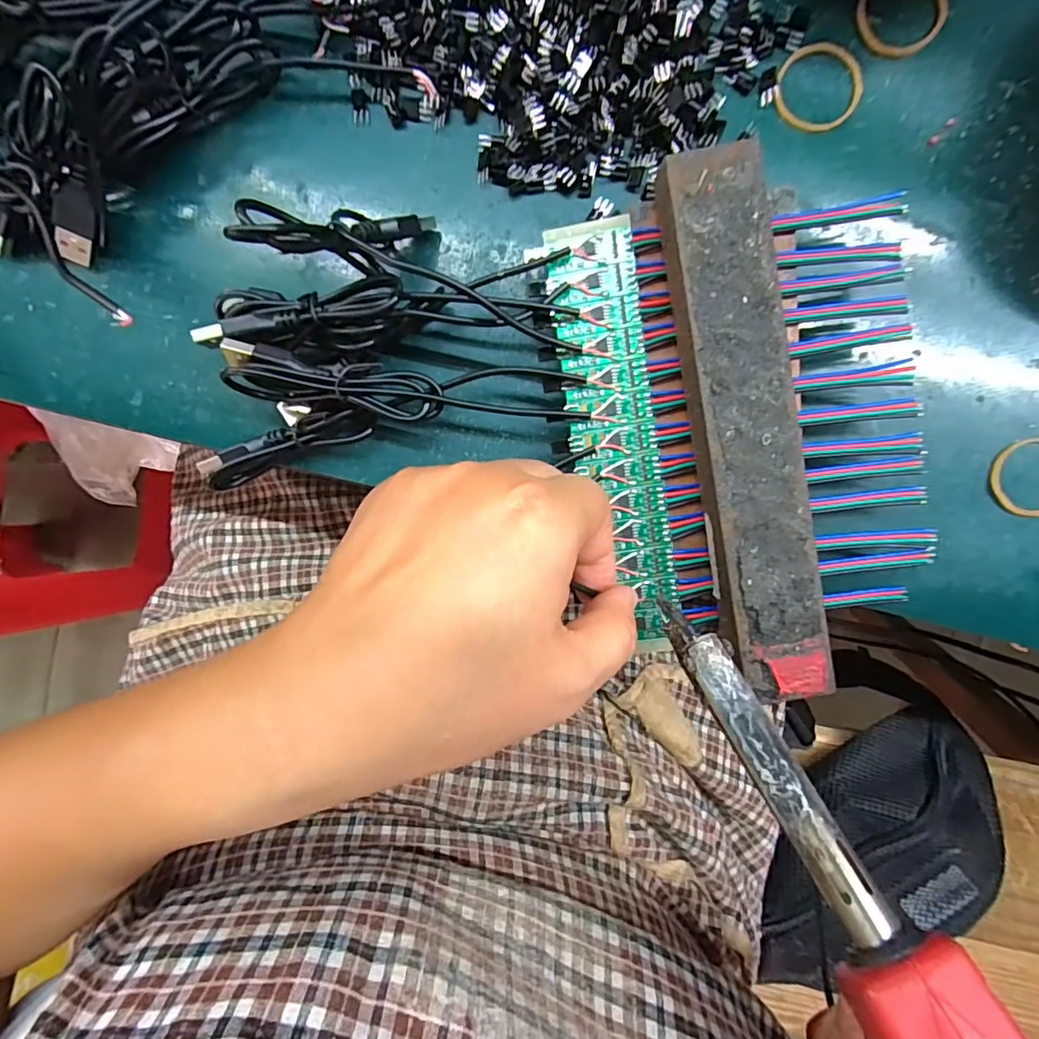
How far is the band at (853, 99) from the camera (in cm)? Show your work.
Edge pixels: (819, 41), (819, 133)
True size ≈ 3.5 cm
Size in pixels = 133 - 41 = 92 px
Focal length ≈ 540 px
Distance = focal length * true size / size in pixels = 540 * 3.5 / 92 = 20.5 cm
